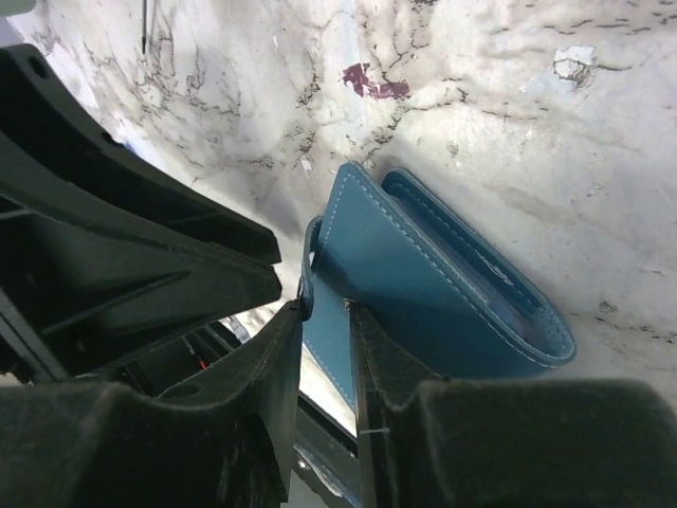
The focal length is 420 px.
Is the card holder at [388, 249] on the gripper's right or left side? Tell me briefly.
Horizontally, the card holder at [388, 249] is offset from the gripper to the right.

